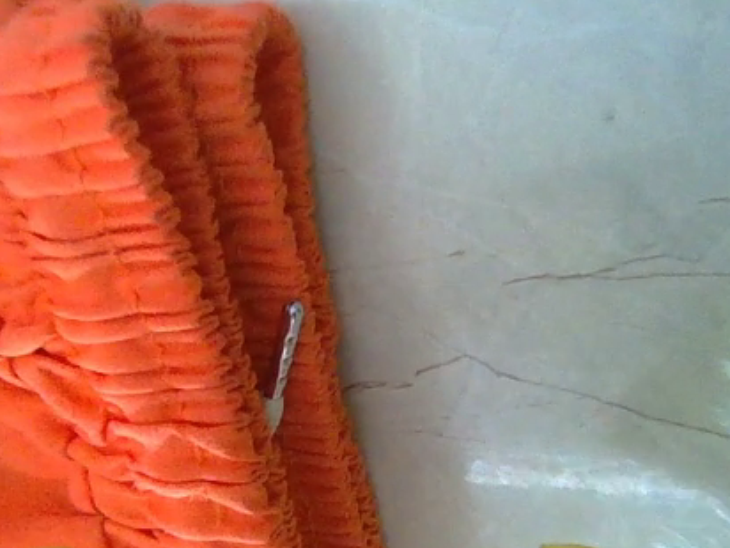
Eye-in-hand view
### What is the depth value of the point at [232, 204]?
10.6 cm

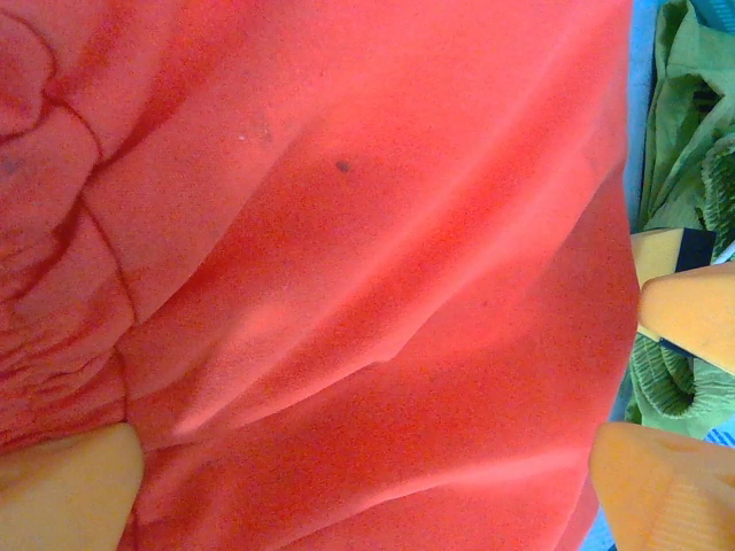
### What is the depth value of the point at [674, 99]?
31.1 cm

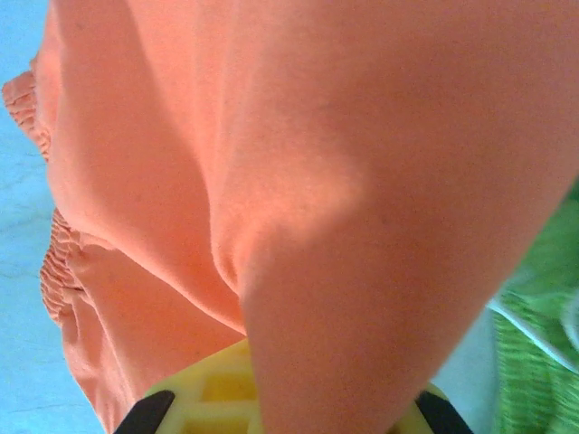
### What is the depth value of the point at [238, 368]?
7.2 cm

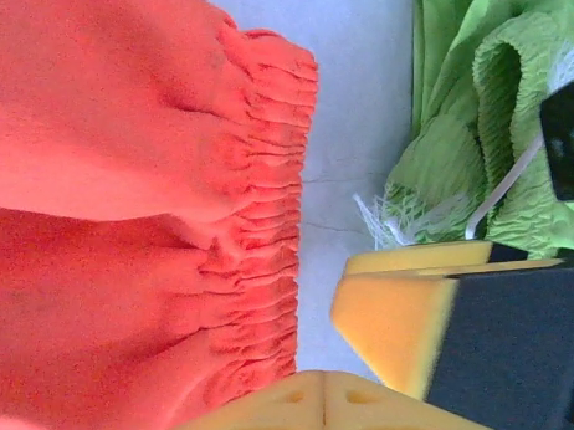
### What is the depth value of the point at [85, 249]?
12.6 cm

